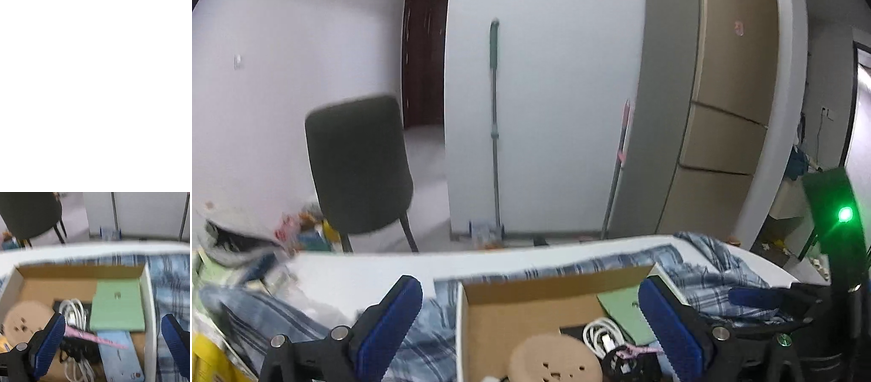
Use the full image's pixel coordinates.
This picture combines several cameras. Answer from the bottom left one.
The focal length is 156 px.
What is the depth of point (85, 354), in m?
0.164
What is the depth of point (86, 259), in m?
0.306
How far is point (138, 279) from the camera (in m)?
0.255
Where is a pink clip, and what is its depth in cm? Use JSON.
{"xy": [92, 336], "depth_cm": 16.9}
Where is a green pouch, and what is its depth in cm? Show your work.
Pixel: (117, 306)
Endpoints: (91, 304), (142, 304)
Apparent size = 142 - 91 = 51 px
True size ≈ 7.1 cm
Depth = focal length * true size / apparent size = 156 * 7.1 / 51 = 21.7 cm
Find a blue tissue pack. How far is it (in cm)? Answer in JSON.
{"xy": [121, 361], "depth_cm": 15.8}
